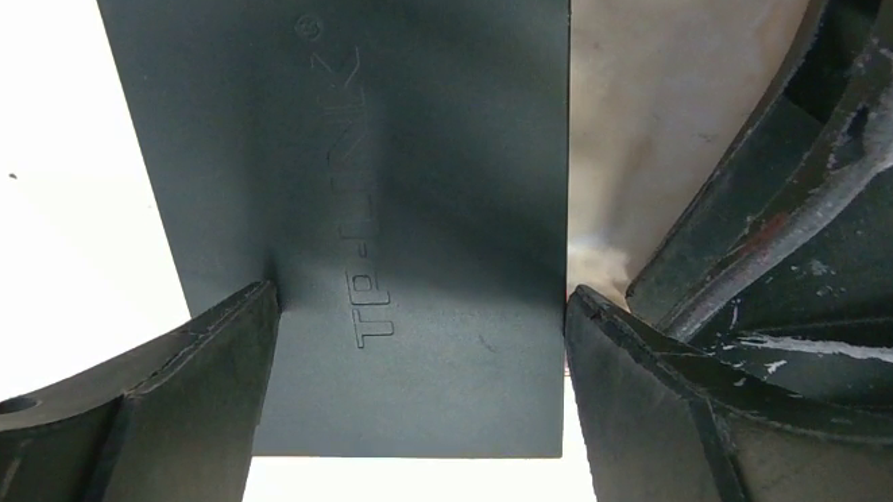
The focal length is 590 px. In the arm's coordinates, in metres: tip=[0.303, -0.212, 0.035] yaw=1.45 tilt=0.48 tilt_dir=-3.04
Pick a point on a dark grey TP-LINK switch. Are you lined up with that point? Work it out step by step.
Dark grey TP-LINK switch: pixel (401, 104)
Spot straight below the gripper: (416, 296)
Offset right in the image ≈ -0.003 m
Offset up in the image ≈ 0.050 m
Image right, in the arm's axes = (cos(yaw), sin(yaw)) = (cos(1.45), sin(1.45)) = (0.121, 0.993)
Image up, in the arm's axes = (-sin(yaw), cos(yaw)) = (-0.993, 0.121)
Move = offset right × image right + offset up × image up = -0.003 × (0.121, 0.993) + 0.050 × (-0.993, 0.121) = (-0.050, 0.003) m
New position = tip + move = (0.303, -0.212) + (-0.050, 0.003) = (0.253, -0.209) m
Length of the move = √((-0.050)² + 0.003²) = 0.050 m
Lined up (within 0.02 m)? 0.050 ≥ 0.02, so no
